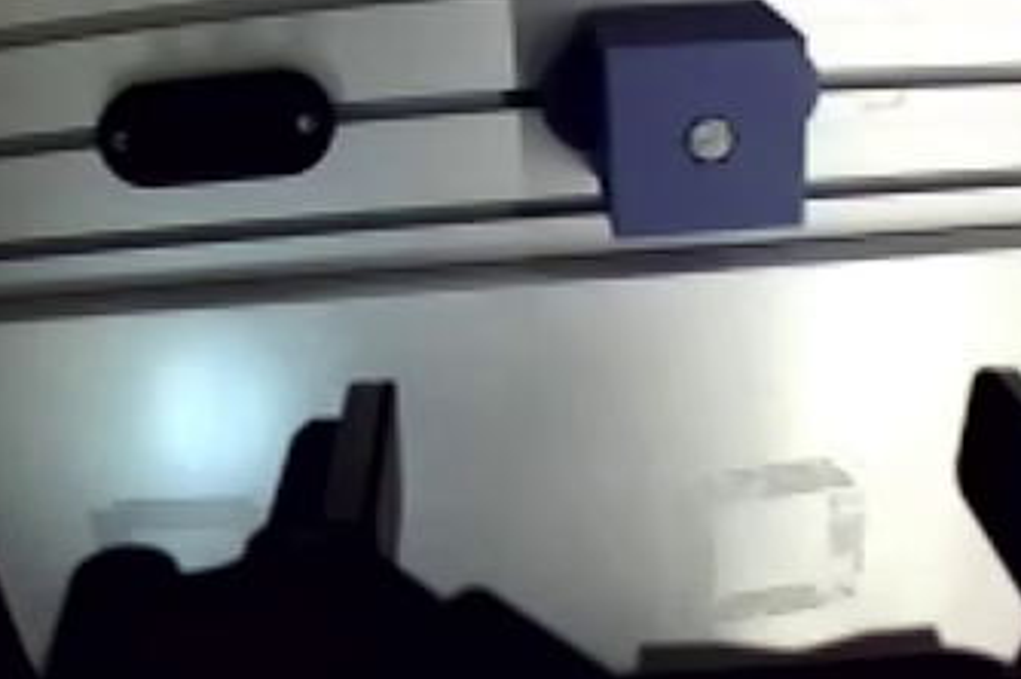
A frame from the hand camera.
Would a 0.8 inches gap between the fingers be wide enough for the black oblong fixture seen at (227, 126)? (yes/no)
=> no
Given the location of the black oblong fixture seen at (227, 126), what camera-frame translation (left/right, up/down, forward/back) would bring the blue block seen at (683, 77) to it? Report lengths in inches. Roughly is fine.
=> 7 inches left, 0 inches down, 3 inches forward
